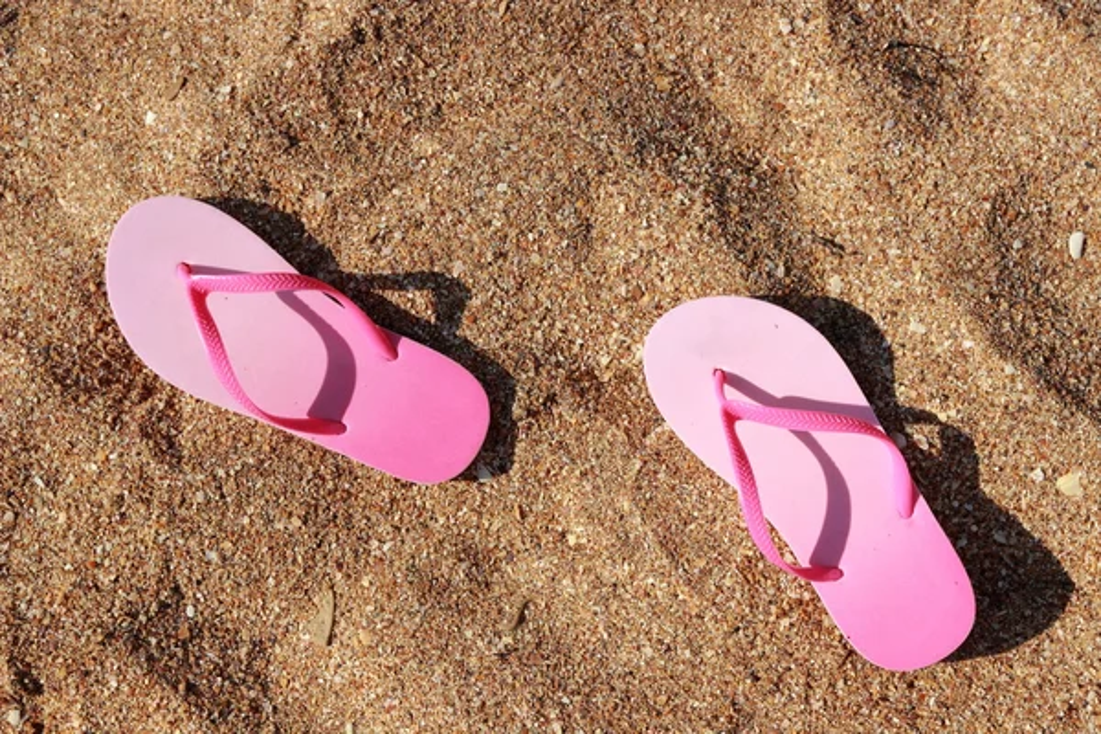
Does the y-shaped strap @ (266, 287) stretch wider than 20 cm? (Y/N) N
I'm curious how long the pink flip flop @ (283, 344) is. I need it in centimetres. 25.2 cm
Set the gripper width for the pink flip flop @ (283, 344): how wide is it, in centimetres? 9.2 cm
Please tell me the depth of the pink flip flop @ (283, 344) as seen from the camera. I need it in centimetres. 89.8 cm
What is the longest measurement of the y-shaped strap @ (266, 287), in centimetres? 13.4 cm
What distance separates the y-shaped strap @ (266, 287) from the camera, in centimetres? 85.1 cm
